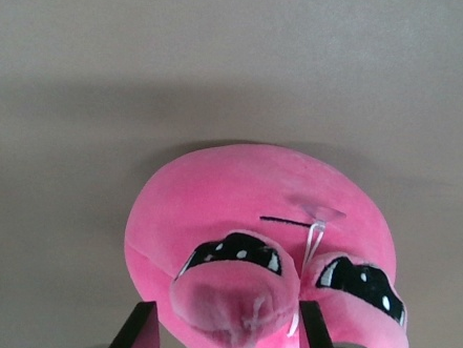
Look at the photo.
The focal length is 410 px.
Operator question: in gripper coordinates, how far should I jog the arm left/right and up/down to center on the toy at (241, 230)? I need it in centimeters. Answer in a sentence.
In the gripper's own frame, pointing the fingers straight at the toy at (241, 230) calls for a shift of 0.5 centimeters to the right and 2.6 centimeters up.
